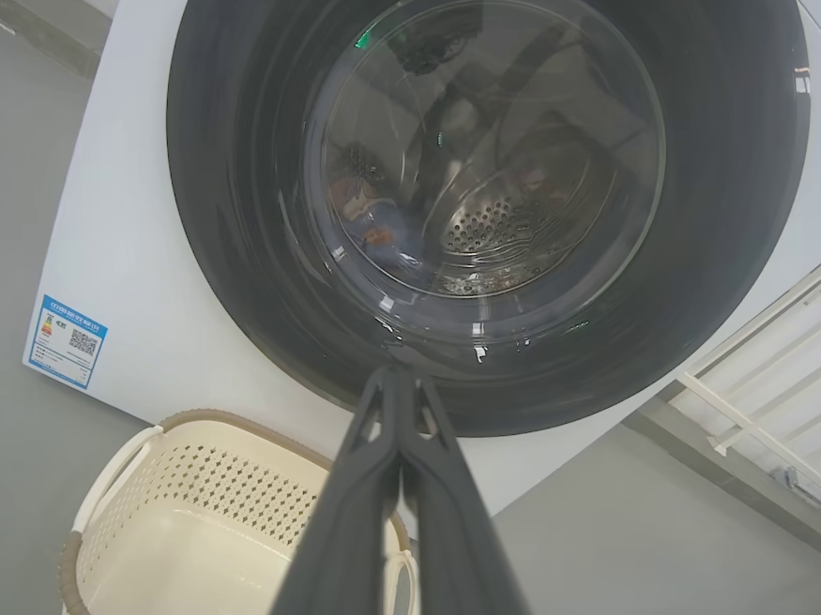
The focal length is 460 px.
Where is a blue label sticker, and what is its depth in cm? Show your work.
Location: (68, 337)
Endpoints: (37, 328), (97, 357)
Span in the image = √((97 - 37)² + (357 - 328)²) = 67 px
Actual span ≈ 6.5 cm
Depth = focal length × actual span / span in the image = 460 × 6.5 / 67 = 44.6 cm
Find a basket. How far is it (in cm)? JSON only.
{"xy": [202, 495], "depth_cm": 47.7}
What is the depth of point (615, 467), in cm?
114.5
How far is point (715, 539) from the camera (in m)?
1.188
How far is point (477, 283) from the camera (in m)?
0.442
